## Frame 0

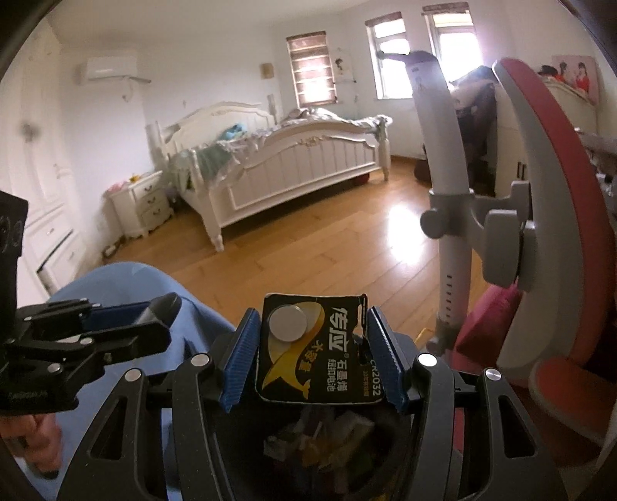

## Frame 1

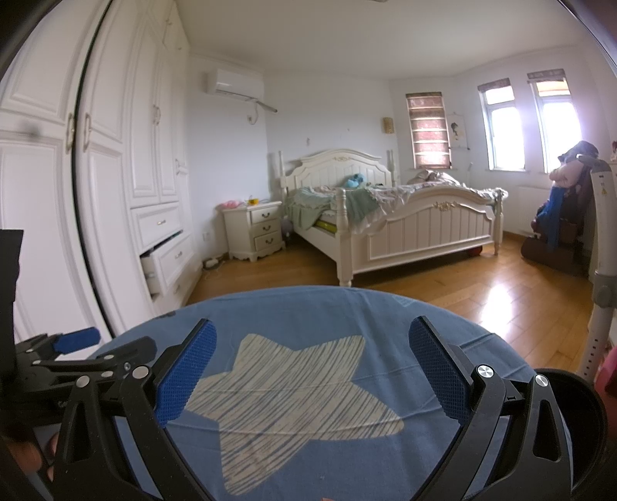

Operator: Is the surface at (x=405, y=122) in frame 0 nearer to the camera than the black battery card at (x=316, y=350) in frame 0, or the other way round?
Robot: black battery card at (x=316, y=350) in frame 0
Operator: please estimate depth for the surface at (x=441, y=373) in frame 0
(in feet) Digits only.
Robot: 0.2
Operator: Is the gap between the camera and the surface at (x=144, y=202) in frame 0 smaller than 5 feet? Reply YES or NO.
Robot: NO
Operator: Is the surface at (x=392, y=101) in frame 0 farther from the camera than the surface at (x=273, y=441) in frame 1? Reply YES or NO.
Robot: YES
